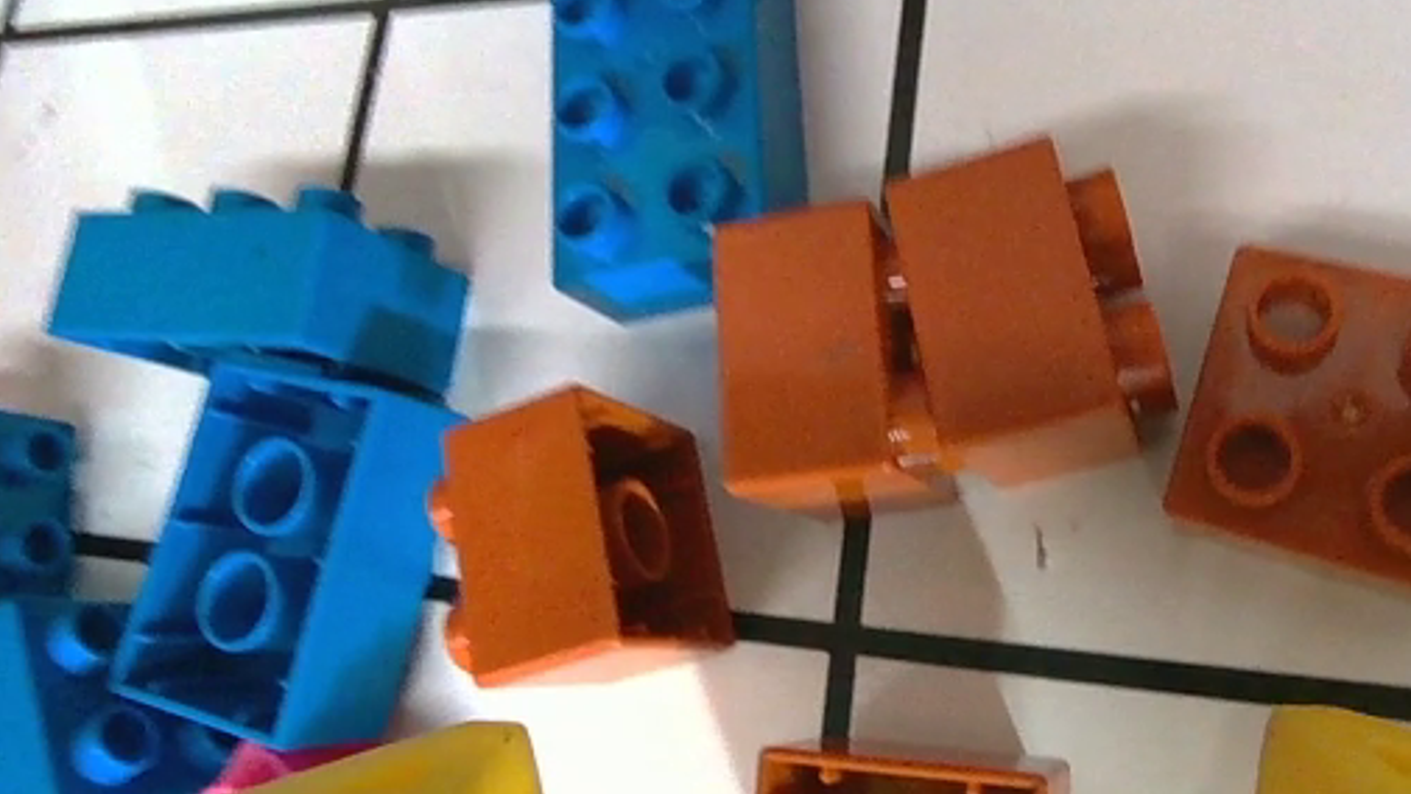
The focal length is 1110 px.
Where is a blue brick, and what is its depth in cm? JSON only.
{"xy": [177, 286], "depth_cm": 15.3}
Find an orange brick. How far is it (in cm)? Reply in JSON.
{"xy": [1356, 415], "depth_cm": 11.4}
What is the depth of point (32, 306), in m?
0.21
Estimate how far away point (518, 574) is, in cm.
12.6
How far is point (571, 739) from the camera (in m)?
0.15
